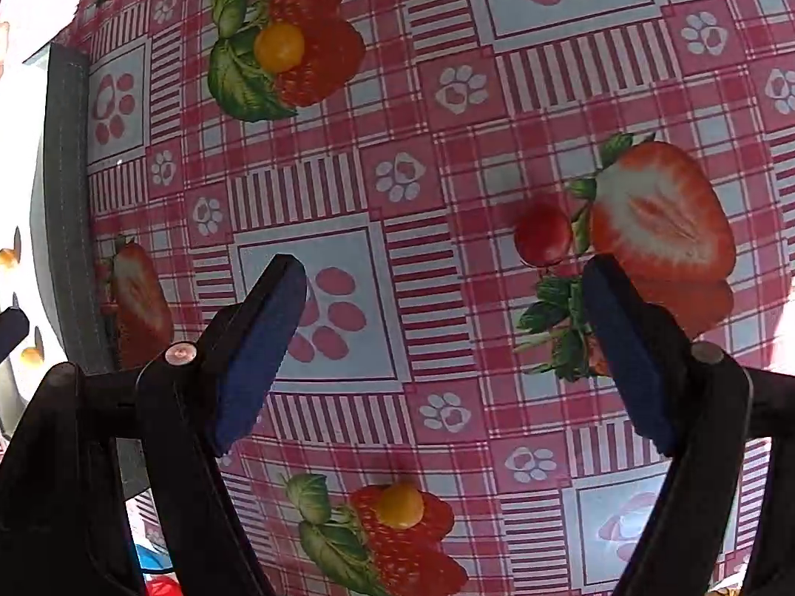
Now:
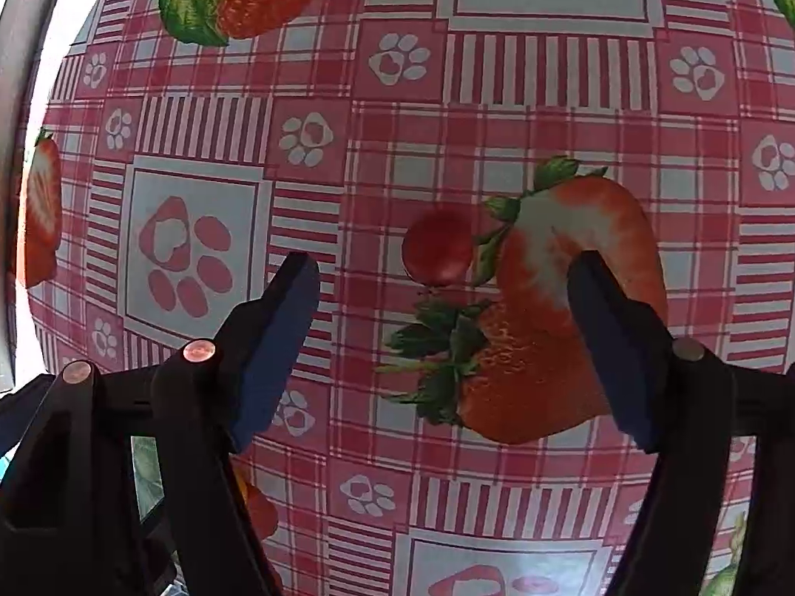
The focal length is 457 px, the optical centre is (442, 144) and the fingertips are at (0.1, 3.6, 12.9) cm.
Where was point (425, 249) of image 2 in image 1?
[532, 239]
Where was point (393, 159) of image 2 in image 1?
[482, 173]
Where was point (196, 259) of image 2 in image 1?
[325, 308]
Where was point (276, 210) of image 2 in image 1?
[391, 244]
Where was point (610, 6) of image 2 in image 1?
out of view
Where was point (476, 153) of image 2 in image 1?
[549, 149]
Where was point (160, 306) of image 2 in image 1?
[299, 360]
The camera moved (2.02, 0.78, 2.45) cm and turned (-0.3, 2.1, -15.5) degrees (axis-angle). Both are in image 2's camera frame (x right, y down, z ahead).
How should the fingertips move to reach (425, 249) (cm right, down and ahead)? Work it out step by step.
Same point in image 1: (532, 239)
Lens distortion: small
Corrected for the turn = (532, 239) rotated by (0.3, -2.1, 15.5) degrees = (487, 254)
Parallax in x = 487 - 425 = 62 px
Pixels from centre = 487 - 442 = 45 px
Depth = (focal length * move right - pixels from centre * move ahead) / parallax = (457 * 2.02 - 45 * 2.45) / 62 = (923.14 - 110.25) / 62 = 812.89 / 62 = 13.1 cm
Right of the camera = (x - centre x) * depth / focal length = (425 - 442) * 13.1 / 457 = -0.5 cm
Down from the camera = (y - centre y) * depth / focal length = (249 - 144) * 13.1 / 457 = 3.0 cm
From the fingertips = (right, down, depth) - fingertips = (-0.5, 3.0, 13.1) - (0.1, 3.6, 12.9) = (-0.6, -0.6, 0.2) cm
Would closing now pinch that exact spot? yes
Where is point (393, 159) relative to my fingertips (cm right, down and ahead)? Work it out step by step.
Same point in image 1: (482, 173)
Lens distortion: small
Corrected for the turn = (482, 173) rotated by (0.3, -2.1, 15.5) degrees = (457, 178)
Parallax in x = 457 - 393 = 64 px
Pixels from centre = 457 - 442 = 15 px
Depth = (focal length * move right - pixels from centre * move ahead) / parallax = (457 * 2.02 - 15 * 2.45) / 64 = (923.14 - 36.75) / 64 = 886.39 / 64 = 13.8 cm
Right of the camera = (x - centre x) * depth / focal length = (393 - 442) * 13.8 / 457 = -1.5 cm
Down from the camera = (y - centre y) * depth / focal length = (159 - 144) * 13.8 / 457 = 0.5 cm
From the fingertips = (right, down, depth) - fingertips = (-1.5, 0.5, 13.8) - (0.1, 3.6, 12.9) = (-1.6, -3.1, 0.9) cm
Would closing now pinch that exact spot? no
